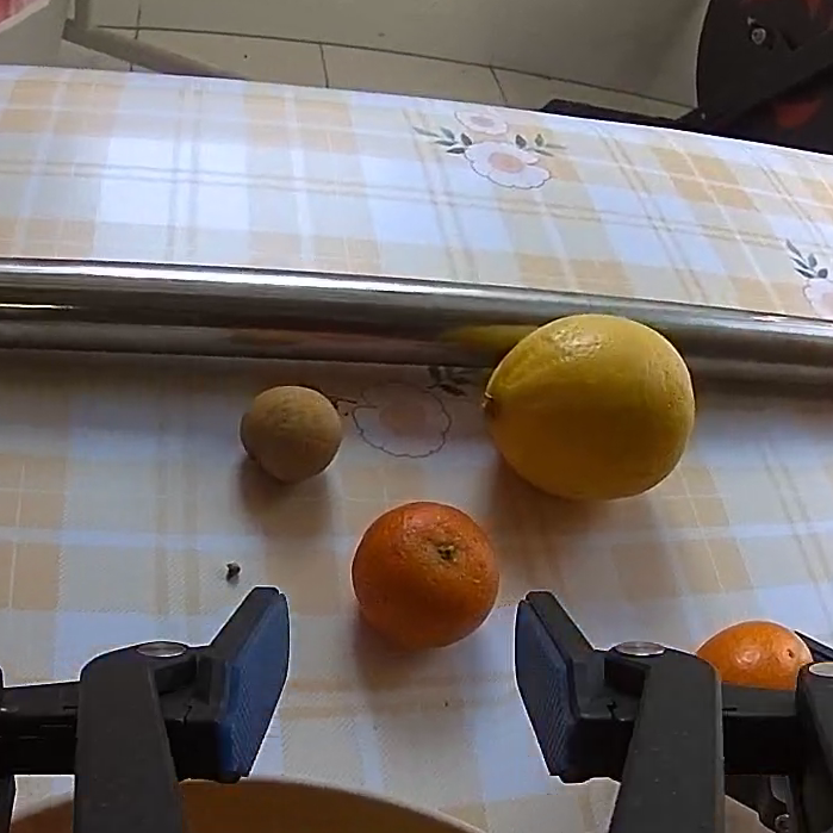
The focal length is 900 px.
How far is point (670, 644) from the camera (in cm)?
25.2
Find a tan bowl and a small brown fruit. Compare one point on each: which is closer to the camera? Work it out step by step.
Tan bowl: at (319, 816), depth ≈ 17.5 cm
Small brown fruit: at (292, 431), depth ≈ 24.5 cm
Depths: 17.5 < 24.5
Answer: tan bowl
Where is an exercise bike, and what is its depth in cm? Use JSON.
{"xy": [832, 24], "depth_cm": 102.0}
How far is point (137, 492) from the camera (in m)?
0.243
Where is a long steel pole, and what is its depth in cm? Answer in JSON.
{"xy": [57, 306], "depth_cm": 25.0}
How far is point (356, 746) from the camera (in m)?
0.213
